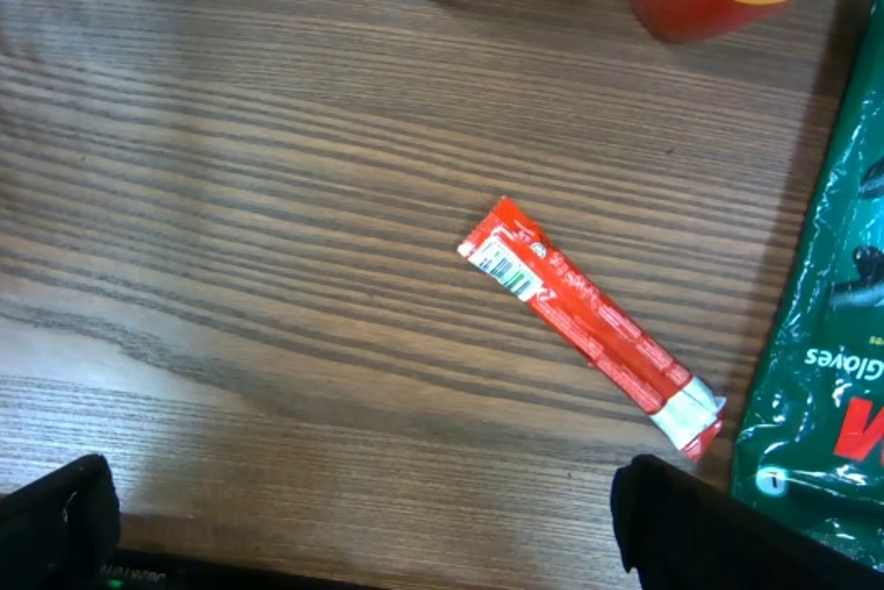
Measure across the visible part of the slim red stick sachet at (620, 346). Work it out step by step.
Real span ≈ 14.8 cm
Endpoints: (482, 223), (716, 433)
Apparent span = √((716 − 482)² + (433 − 223)²) = 314 px
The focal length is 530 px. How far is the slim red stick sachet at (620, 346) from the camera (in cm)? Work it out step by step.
Depth = focal length × real span ÷ apparent span = 530 × 14.8 ÷ 314 = 25.0 cm
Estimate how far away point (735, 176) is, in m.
0.243
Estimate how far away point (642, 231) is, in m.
0.247
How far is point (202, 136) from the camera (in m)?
0.244
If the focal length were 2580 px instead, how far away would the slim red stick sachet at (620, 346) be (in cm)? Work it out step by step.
Depth = focal length × real span ÷ apparent span = 2580 × 14.8 ÷ 314 = 121.6 cm
